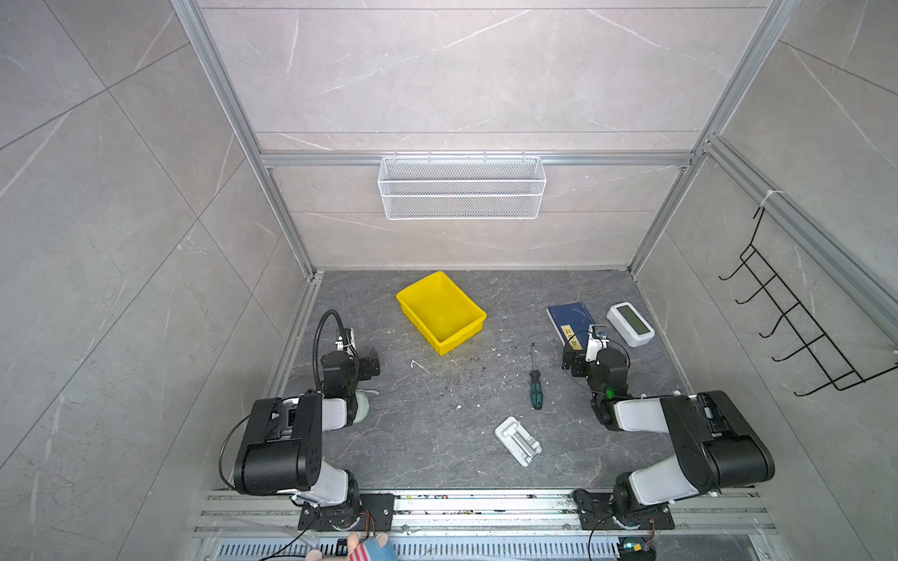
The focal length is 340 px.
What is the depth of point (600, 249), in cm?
121.2
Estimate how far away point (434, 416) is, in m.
0.892
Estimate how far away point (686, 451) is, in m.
0.475
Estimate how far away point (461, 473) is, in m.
0.804
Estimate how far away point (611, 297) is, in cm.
116.3
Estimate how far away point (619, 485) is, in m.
0.680
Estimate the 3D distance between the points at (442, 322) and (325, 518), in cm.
58.4
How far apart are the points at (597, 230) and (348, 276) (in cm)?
88.2
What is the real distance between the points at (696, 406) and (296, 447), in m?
0.588
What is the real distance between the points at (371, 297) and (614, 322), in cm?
79.2
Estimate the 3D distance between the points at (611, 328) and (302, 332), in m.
0.973
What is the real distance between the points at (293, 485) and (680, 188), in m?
1.179
